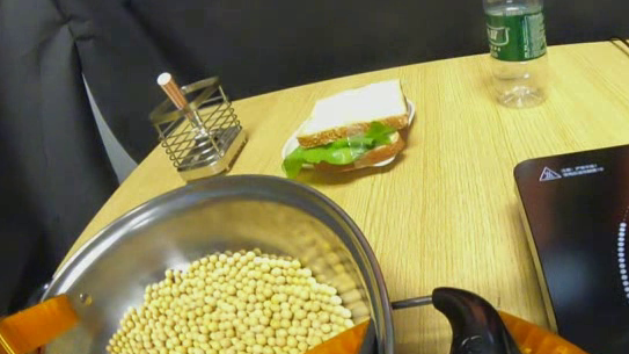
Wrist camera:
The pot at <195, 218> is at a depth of 27.6 centimetres.
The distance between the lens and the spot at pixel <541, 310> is 17.2 centimetres.
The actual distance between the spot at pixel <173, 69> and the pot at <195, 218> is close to 63.9 centimetres.
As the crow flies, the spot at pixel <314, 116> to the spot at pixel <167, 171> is 26.4 centimetres.
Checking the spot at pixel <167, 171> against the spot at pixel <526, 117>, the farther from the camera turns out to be the spot at pixel <167, 171>.
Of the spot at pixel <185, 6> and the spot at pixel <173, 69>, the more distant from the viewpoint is the spot at pixel <173, 69>.
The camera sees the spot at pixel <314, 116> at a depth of 41.4 centimetres.
